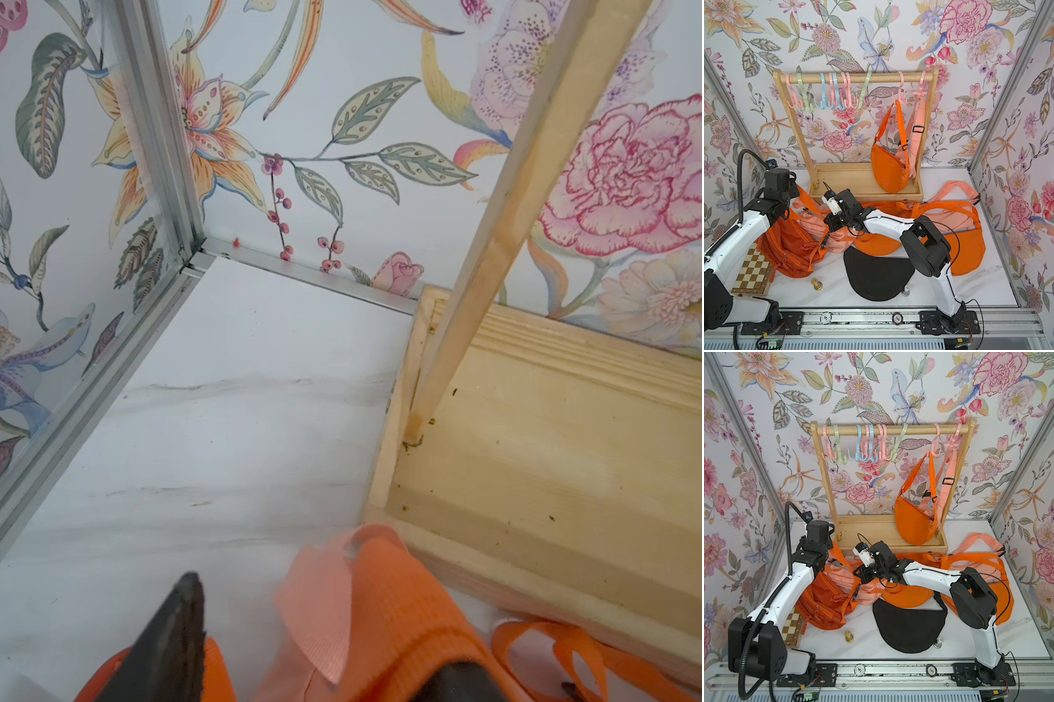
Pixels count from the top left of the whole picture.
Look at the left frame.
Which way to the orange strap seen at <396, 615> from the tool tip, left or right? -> right
